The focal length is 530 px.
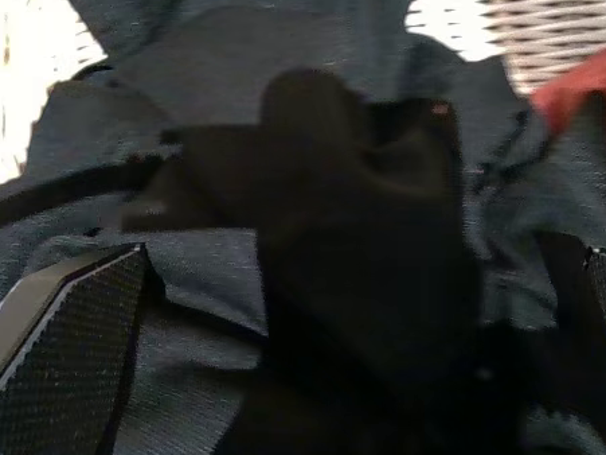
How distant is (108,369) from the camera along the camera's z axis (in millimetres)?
92

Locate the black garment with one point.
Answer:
(327,152)

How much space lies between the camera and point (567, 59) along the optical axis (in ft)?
0.591

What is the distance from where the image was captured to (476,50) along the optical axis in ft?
0.590

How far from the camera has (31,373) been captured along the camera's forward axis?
0.234 ft
